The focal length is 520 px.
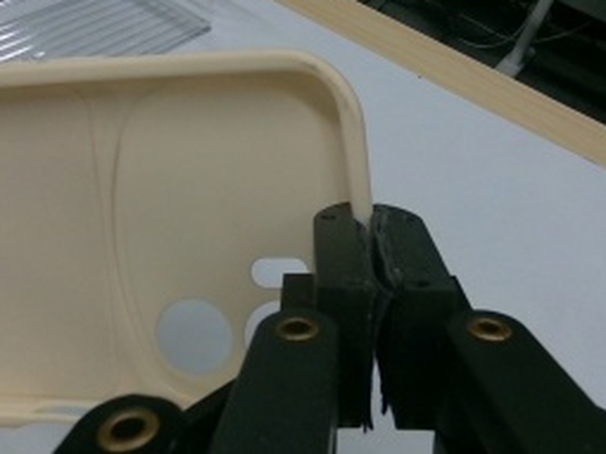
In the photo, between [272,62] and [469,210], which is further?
[469,210]

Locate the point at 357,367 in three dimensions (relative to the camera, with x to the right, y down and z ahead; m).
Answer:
(0.008, 0.020, 0.074)

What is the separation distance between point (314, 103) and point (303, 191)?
0.65 inches

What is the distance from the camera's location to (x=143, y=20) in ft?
1.262

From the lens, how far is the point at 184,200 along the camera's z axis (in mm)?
99

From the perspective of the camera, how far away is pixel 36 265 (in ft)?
0.354

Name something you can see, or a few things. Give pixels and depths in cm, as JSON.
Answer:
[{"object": "case", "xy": [55, 205], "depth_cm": 10.2}]

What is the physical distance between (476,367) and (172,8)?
0.405 meters

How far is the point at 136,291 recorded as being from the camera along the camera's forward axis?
0.350 ft

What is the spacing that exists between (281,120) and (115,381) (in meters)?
0.069

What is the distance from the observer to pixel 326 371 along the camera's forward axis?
6.1 centimetres

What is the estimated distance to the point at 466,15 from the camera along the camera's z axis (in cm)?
172.6

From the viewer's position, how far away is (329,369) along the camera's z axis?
2.39 inches

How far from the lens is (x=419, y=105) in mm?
371

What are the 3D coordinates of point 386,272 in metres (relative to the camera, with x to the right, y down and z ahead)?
(0.013, 0.007, 0.081)

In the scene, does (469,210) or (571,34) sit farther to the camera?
(571,34)

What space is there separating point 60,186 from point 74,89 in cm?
1.9

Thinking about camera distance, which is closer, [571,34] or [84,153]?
[84,153]
